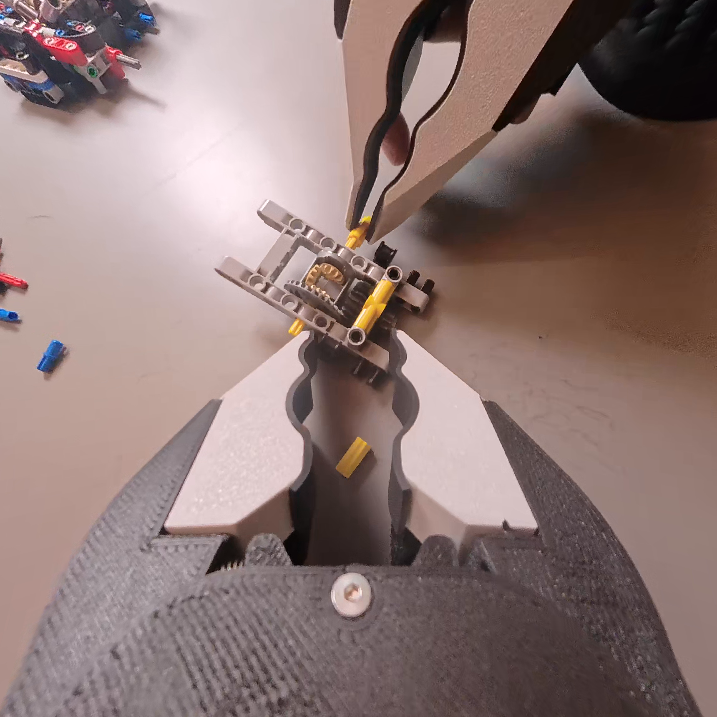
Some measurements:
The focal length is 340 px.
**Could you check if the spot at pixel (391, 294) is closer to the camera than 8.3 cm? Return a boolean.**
False

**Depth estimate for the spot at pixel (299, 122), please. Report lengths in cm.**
20.2 cm

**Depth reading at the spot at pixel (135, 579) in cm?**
5.4 cm

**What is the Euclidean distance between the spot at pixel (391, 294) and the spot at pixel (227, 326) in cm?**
8.2 cm

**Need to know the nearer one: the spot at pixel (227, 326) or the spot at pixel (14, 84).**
The spot at pixel (227, 326)

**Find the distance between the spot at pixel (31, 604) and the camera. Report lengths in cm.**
13.2 cm

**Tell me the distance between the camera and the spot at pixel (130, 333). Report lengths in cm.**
16.7 cm

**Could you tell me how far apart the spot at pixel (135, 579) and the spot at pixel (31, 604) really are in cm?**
13.9 cm

